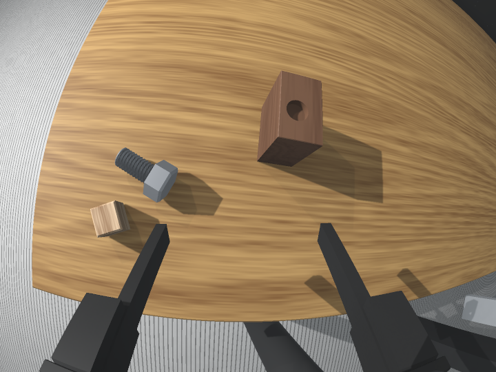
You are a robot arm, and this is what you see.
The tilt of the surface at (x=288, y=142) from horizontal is 90 deg.
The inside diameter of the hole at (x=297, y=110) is 1.8cm.
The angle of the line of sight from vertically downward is 14 deg.
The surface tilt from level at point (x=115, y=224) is 1 deg.
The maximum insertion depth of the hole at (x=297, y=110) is 0.7cm.
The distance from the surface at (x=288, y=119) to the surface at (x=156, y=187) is 11.8cm.
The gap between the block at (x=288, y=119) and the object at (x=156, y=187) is 7.7cm.
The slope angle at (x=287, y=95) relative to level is 0 deg.
